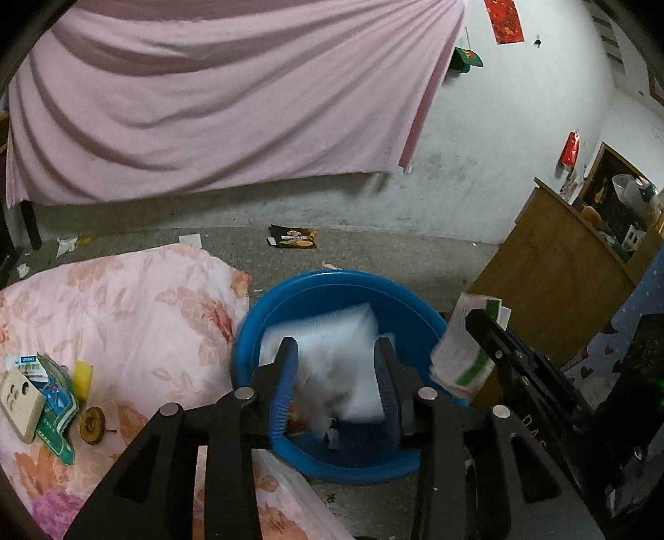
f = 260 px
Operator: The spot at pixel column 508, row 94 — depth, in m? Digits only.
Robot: 0.903
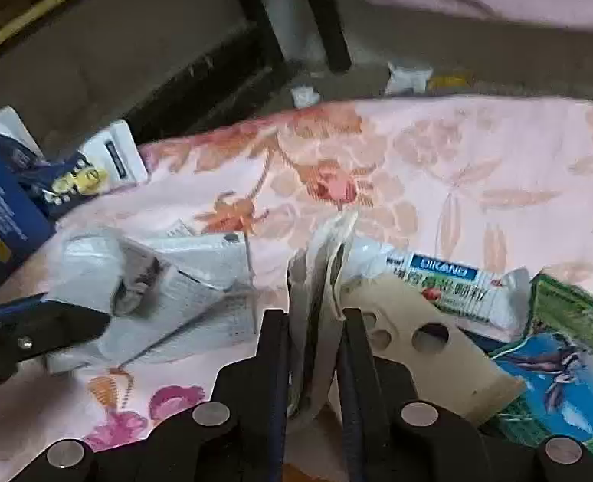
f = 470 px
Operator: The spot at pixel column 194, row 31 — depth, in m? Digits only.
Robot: 1.269
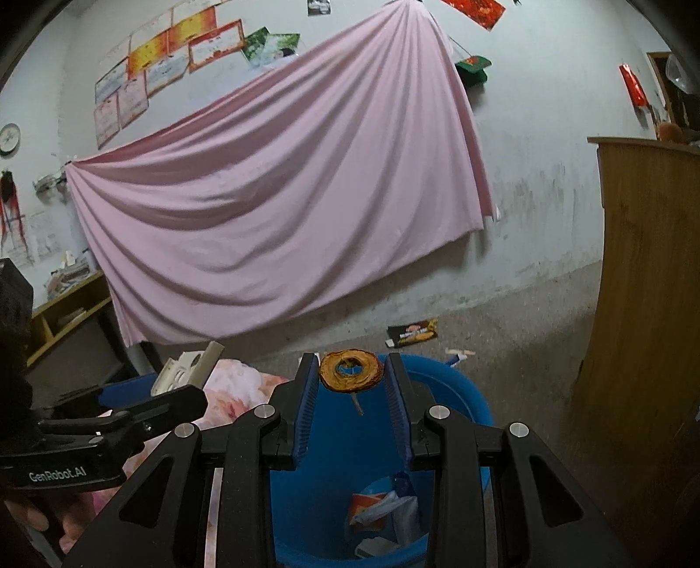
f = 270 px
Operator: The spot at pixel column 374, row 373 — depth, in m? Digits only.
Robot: 0.111
